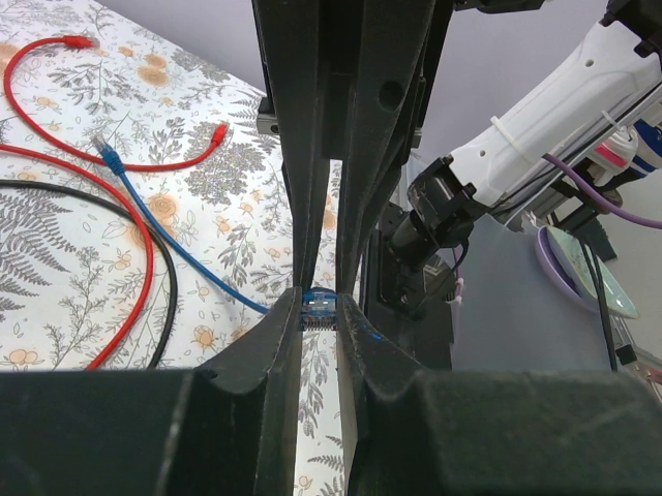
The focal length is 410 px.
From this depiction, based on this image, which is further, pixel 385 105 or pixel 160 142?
pixel 160 142

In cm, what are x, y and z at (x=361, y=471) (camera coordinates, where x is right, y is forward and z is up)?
(0.7, 6.8, -3.7)

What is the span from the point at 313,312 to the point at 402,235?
16.11 inches

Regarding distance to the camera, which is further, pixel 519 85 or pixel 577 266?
pixel 577 266

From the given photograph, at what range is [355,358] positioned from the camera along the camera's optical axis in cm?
8.5

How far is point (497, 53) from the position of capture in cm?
62.9

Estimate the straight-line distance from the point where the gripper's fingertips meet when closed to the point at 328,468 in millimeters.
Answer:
252

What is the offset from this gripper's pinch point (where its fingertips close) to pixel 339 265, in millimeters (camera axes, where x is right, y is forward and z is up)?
(8, 3, 13)

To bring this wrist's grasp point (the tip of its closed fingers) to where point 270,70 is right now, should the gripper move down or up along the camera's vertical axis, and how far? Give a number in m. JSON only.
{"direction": "up", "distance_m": 0.078}

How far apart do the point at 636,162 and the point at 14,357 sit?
1.797 m

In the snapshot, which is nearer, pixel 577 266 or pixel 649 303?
pixel 577 266

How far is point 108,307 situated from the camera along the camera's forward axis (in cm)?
33.4

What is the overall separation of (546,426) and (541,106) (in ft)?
1.443

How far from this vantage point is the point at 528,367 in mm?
554

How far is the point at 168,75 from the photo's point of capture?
1.867 feet

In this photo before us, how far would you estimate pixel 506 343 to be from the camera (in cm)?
56.4

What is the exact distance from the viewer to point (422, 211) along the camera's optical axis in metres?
0.478

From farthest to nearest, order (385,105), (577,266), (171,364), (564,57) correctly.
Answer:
(577,266)
(564,57)
(171,364)
(385,105)

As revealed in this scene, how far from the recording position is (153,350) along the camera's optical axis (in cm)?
33.1

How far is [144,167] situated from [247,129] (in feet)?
0.609

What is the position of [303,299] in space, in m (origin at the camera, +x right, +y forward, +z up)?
(-0.007, 0.140, -0.016)

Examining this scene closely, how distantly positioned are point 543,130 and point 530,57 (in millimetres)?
310

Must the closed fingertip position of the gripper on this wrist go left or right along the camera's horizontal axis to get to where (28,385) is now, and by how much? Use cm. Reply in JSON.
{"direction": "left", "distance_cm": 2.3}

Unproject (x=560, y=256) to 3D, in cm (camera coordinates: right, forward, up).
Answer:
(44.1, 74.8, -0.9)

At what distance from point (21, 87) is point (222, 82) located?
10.73 inches

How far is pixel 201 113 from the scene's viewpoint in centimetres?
55.3

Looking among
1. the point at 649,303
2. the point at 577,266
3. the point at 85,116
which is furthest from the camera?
the point at 649,303
